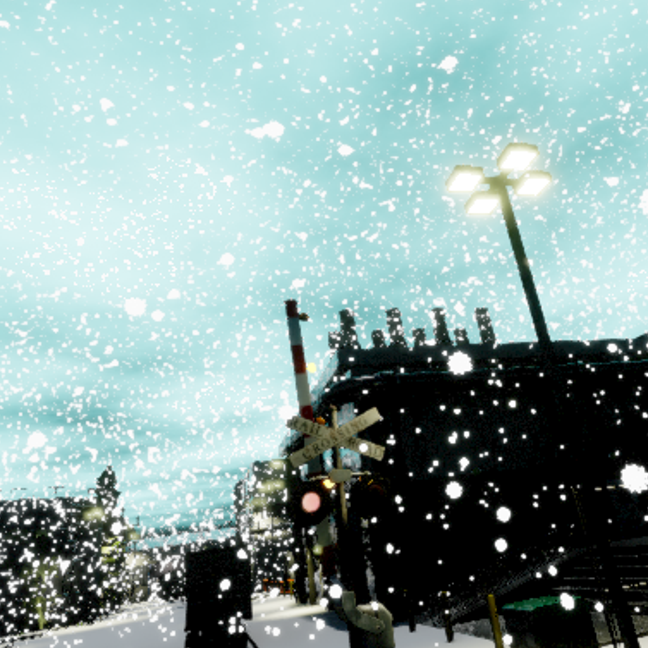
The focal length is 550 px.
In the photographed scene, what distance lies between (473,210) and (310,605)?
101ft

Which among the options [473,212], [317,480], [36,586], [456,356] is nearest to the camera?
[456,356]

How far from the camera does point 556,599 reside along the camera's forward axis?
476 inches

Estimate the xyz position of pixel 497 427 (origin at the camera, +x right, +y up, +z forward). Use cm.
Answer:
(835, -479, 2578)

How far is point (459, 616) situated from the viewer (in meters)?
19.2

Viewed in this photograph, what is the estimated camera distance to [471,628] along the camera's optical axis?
17769 mm

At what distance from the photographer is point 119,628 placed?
4880 cm

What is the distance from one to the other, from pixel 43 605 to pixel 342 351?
52676mm

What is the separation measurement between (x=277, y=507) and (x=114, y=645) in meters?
41.0

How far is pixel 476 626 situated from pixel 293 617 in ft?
48.7

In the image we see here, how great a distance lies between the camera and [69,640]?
44.4m

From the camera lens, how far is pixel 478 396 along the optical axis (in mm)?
26215

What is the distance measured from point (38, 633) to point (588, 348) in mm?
53567

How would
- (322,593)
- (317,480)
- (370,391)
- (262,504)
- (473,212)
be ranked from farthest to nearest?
1. (262,504)
2. (322,593)
3. (370,391)
4. (473,212)
5. (317,480)

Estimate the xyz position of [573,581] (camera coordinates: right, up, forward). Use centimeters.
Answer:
(890, -900, 1947)

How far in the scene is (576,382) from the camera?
25796 mm

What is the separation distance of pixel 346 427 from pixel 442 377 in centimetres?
1432

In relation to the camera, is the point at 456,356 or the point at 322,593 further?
the point at 322,593

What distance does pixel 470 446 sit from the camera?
2519cm

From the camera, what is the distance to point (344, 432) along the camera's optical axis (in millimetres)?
10961

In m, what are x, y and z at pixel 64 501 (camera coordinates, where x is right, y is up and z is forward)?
(-27.44, -18.75, 65.10)

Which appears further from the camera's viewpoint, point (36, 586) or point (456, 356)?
point (36, 586)
